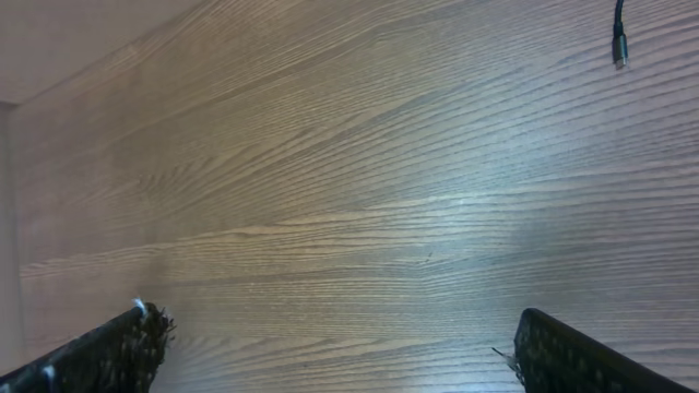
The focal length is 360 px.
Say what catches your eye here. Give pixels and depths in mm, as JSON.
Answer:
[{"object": "silvery plug", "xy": [619, 47], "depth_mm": 333}]

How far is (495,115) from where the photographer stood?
0.381 meters

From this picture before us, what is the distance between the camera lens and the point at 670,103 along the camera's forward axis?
318mm

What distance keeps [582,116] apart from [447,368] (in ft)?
0.998

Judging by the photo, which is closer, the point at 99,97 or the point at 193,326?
the point at 193,326

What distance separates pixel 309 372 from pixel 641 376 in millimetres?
482

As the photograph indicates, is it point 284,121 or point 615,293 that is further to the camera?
point 284,121

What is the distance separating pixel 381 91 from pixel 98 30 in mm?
529

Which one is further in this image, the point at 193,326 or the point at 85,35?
the point at 85,35

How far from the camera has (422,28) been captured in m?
0.417

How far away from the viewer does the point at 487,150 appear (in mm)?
384

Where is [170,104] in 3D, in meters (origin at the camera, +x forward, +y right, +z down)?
(0.606, -0.302, -0.155)

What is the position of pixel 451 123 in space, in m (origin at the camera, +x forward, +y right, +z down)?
(0.401, 0.119, -0.080)

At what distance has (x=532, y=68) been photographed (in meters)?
0.366

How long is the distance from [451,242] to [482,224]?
0.129 feet

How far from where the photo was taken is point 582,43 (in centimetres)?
34.7

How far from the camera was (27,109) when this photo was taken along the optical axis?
823 millimetres

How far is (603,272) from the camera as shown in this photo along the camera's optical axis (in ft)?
1.109
